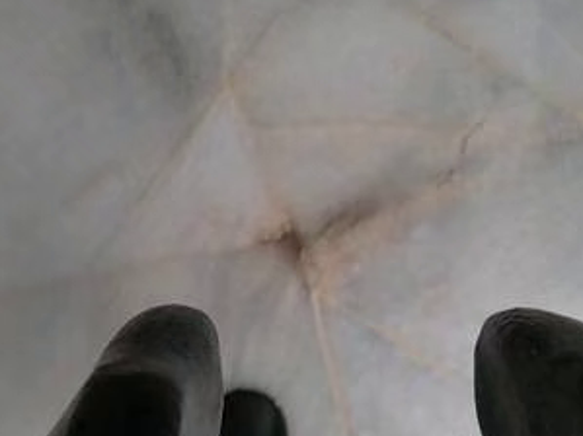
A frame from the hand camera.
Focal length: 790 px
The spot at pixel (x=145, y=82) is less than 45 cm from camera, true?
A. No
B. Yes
A
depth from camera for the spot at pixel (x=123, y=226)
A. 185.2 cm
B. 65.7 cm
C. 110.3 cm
B
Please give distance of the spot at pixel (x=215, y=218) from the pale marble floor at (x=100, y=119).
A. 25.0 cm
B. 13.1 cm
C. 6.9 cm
B
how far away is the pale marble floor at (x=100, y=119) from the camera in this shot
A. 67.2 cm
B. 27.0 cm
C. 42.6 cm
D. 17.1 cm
A
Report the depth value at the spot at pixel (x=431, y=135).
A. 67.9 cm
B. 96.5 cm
A
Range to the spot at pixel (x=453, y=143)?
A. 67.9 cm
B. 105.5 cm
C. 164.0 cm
A
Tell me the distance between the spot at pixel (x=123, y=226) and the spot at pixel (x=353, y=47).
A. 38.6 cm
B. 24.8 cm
B
